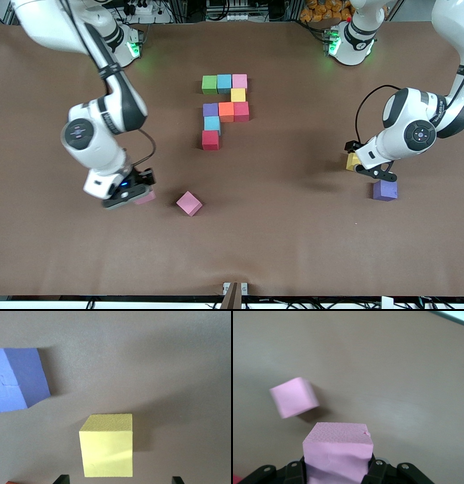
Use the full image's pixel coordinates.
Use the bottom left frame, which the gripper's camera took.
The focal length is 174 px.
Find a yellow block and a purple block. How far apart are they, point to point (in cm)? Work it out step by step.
Yellow block: pixel (107, 447), depth ≈ 20.0 cm
Purple block: pixel (16, 379), depth ≈ 17.3 cm
Offset across the image ≈ 11.4 cm
Depth offset = 20.0 - 17.3 = 2.7 cm
Distance = √(offset across the image² + depth offset²) = √(11.4² + 2.7²) = 11.7 cm
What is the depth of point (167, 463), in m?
0.277
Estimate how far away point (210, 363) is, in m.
0.222
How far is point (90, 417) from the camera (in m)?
0.237
